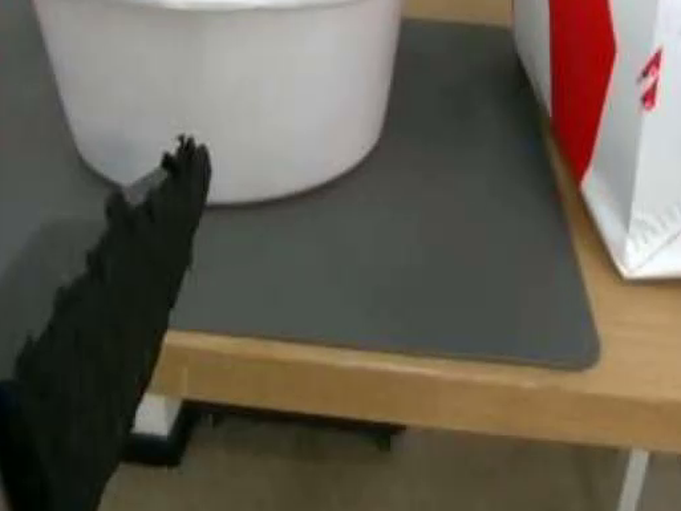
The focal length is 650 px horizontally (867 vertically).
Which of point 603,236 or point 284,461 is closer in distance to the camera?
point 603,236

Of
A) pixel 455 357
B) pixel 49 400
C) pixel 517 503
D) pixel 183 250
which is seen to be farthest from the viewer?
pixel 517 503

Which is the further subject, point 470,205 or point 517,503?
point 517,503

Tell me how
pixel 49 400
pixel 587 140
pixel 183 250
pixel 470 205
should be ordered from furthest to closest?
pixel 470 205
pixel 587 140
pixel 183 250
pixel 49 400

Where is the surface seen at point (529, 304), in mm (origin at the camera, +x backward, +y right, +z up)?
(-306, 91, -18)

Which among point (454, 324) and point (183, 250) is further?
point (454, 324)

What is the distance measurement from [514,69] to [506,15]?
135 mm

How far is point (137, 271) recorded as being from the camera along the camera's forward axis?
10.1 cm

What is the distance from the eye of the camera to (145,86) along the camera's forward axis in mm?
320

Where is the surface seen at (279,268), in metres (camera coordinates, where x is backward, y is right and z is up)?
(-0.322, -0.029, -0.004)

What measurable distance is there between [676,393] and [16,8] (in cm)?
56.1

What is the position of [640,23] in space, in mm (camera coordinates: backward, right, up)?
(-272, 136, 79)

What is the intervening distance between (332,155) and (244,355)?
4.34 inches

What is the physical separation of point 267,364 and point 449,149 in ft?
0.608

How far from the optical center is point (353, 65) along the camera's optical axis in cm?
34.0

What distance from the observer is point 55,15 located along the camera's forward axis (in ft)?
1.066

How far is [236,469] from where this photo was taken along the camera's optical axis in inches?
50.19

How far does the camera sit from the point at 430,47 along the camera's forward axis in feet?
1.810

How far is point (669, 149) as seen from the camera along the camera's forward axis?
28.5 centimetres

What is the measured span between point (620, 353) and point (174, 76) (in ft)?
0.755

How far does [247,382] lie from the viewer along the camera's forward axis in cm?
29.4

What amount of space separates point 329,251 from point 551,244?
0.394 ft

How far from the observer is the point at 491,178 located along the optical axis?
0.389 m
